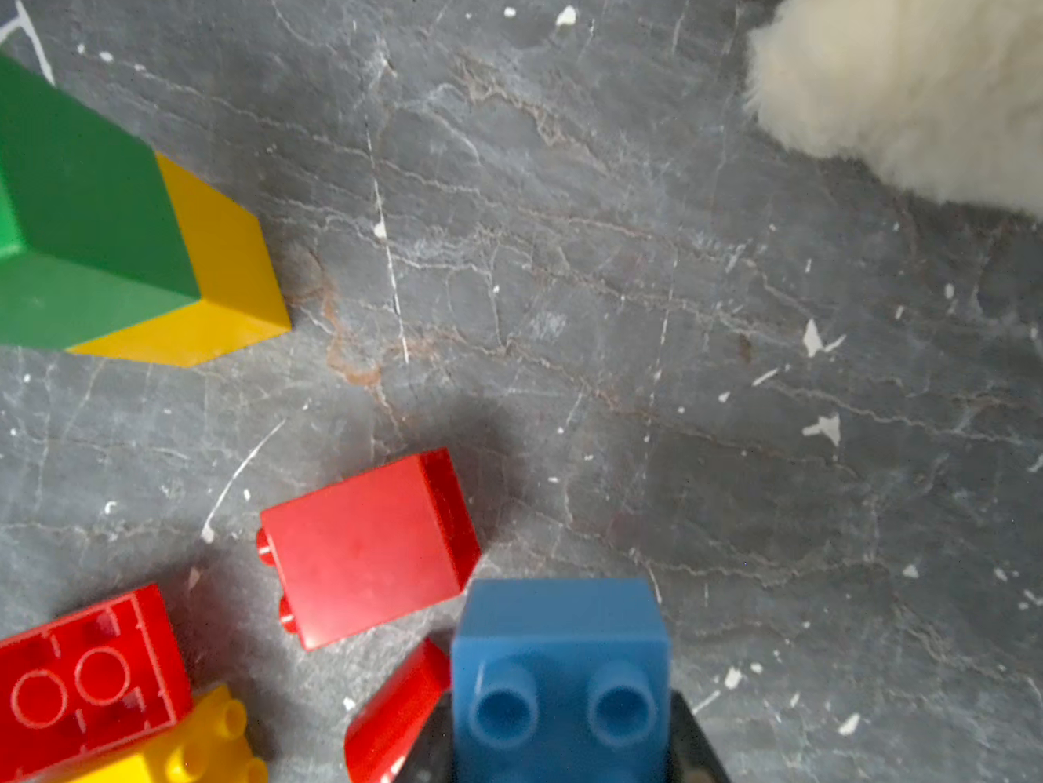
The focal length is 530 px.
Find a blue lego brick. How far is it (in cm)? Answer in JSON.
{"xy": [563, 645], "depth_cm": 7.3}
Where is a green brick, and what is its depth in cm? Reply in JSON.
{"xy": [14, 240], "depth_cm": 7.4}
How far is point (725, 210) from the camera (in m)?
0.151
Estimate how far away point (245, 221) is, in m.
0.141
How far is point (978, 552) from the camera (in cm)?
15.4
